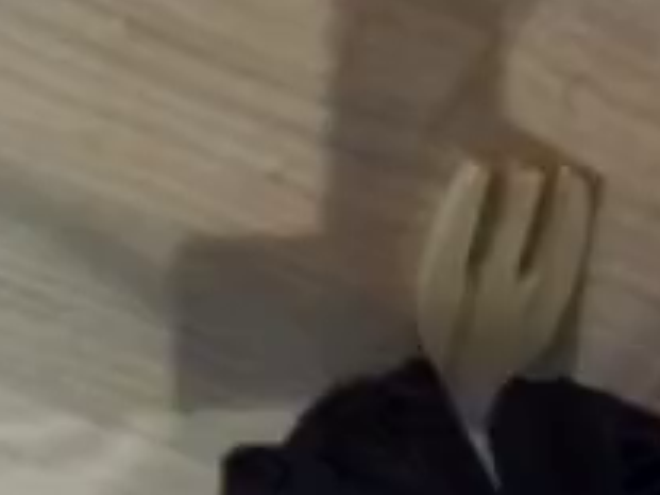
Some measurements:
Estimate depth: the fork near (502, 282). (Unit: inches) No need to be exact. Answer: 8
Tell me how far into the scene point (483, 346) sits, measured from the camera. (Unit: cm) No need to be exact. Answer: 21
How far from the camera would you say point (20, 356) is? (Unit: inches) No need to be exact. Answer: 8
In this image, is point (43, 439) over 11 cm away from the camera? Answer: Yep.
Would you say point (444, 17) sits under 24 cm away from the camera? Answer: Yep.
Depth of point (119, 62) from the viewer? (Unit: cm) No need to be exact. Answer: 17
